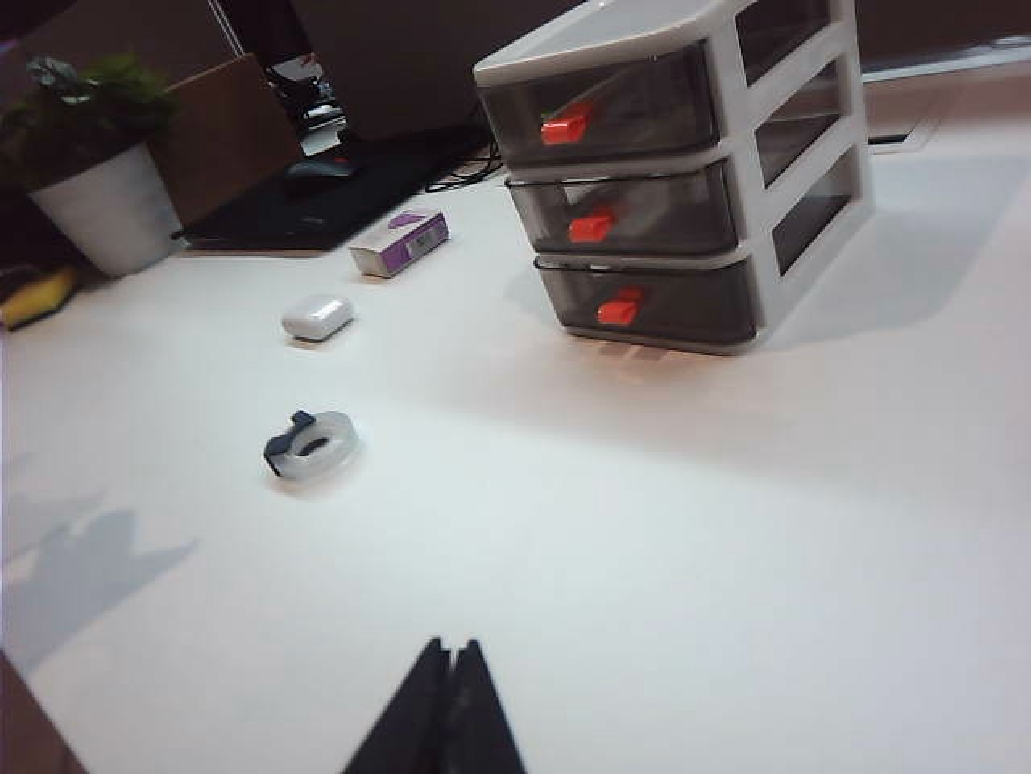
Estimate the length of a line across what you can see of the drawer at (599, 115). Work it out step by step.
Actual size ≈ 3.8 cm
Opposite edges: (590, 70), (608, 156)
Size in pixels = √((608 − 590)² + (156 − 70)²) = 88 px
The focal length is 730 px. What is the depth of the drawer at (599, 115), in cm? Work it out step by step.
Depth = focal length × actual size / size in pixels = 730 × 3.8 / 88 = 31.5 cm
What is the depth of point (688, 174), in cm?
32.3
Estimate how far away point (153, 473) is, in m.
0.488
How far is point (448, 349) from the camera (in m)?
0.488
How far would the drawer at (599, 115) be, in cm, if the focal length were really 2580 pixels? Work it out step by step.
Depth = focal length × actual size / size in pixels = 2580 × 3.8 / 88 = 111.4 cm
